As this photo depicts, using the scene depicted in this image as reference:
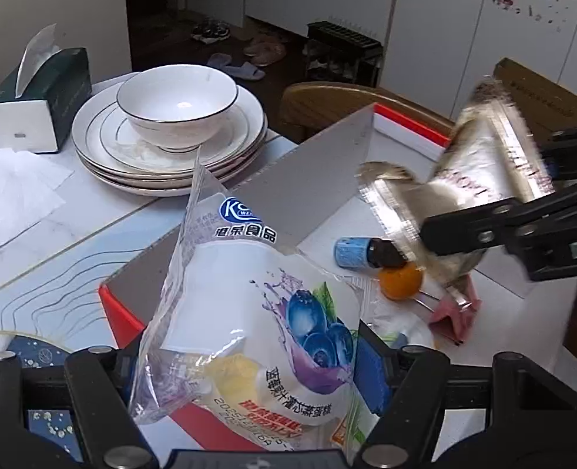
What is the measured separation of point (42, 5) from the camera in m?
0.959

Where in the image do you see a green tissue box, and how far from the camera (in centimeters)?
[38,101], 39.7 centimeters

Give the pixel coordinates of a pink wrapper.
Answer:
[455,312]

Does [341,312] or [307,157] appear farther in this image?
[307,157]

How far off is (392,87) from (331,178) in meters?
1.840

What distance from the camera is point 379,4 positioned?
182.9 centimetres

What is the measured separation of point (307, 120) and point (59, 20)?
913 millimetres

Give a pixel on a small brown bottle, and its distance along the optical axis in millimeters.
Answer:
(364, 251), 354 millimeters

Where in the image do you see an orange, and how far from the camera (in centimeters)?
(401, 280), 34.4 centimeters

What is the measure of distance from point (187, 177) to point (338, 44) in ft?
6.068

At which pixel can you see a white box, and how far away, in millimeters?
(320,159), 348 millimeters

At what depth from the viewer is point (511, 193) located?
18.1 cm

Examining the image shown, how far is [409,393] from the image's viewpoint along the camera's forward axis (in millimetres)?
80

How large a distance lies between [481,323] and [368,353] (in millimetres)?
284

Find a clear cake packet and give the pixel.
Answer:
(261,331)

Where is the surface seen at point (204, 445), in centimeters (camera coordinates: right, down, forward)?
(-5.0, 13.1, 24.8)

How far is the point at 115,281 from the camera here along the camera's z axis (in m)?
0.214

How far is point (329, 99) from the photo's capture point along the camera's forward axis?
0.580 m

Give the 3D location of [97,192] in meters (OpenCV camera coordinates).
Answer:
(-0.193, -0.042, 0.414)

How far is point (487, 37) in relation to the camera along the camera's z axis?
5.107 ft

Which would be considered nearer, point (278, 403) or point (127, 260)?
point (278, 403)

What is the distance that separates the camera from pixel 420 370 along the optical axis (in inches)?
3.56

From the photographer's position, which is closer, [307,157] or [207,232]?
[207,232]
